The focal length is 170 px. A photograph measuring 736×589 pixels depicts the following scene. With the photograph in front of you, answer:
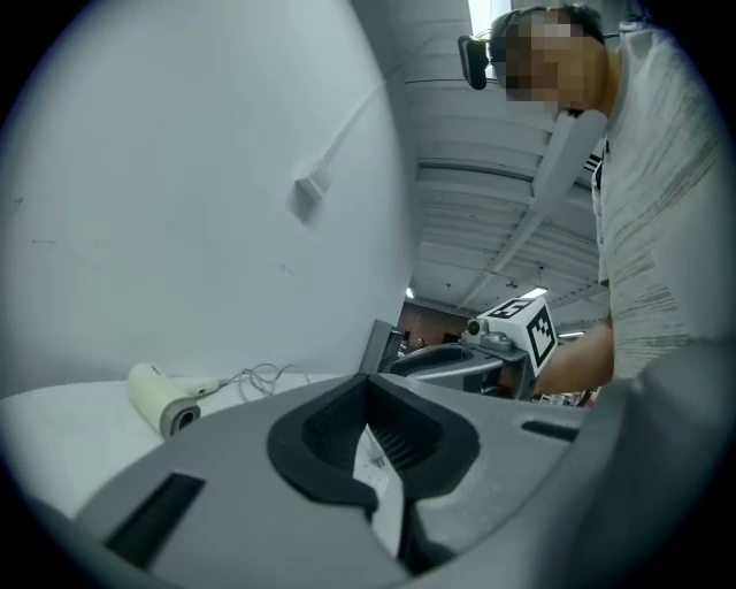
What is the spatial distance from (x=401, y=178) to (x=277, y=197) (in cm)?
105.6

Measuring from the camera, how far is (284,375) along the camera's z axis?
48.8cm

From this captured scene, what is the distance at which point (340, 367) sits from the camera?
0.95 m

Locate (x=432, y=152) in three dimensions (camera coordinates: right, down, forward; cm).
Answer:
(59.0, -127.0, 125.3)

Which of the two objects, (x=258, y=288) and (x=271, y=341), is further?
(x=271, y=341)

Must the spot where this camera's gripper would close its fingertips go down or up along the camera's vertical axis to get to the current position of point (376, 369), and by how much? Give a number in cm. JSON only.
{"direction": "down", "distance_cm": 52.1}

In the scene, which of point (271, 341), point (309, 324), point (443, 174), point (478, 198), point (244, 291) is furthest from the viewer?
point (478, 198)

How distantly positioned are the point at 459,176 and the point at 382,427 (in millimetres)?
1882

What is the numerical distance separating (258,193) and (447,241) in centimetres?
288.9

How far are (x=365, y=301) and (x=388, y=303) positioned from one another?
543mm

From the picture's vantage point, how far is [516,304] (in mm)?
186

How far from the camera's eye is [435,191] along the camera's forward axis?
1787 millimetres

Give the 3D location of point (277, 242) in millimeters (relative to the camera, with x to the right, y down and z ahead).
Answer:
(-231, -132, 408)

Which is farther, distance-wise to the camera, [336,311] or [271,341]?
[336,311]

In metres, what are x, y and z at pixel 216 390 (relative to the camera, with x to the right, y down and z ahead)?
(-0.316, 0.205, 0.267)

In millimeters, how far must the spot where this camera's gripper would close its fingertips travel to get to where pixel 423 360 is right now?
104

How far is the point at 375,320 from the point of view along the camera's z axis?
1.31 meters

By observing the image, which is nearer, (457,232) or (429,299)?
(457,232)

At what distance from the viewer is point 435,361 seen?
0.20m

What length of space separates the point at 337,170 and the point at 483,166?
1468 millimetres

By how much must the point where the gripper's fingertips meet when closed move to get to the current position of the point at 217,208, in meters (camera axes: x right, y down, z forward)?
(-0.296, -0.216, 0.143)

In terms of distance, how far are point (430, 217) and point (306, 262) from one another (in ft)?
7.51

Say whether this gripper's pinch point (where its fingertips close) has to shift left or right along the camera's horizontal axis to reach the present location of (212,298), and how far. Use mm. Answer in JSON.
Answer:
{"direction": "left", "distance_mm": 327}

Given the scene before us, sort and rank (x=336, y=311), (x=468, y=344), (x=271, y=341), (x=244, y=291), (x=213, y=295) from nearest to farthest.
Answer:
(x=468, y=344) < (x=213, y=295) < (x=244, y=291) < (x=271, y=341) < (x=336, y=311)

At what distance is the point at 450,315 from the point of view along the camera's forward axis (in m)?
4.67

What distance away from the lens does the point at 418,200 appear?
67.78 inches

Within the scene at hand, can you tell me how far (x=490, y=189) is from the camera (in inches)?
46.95
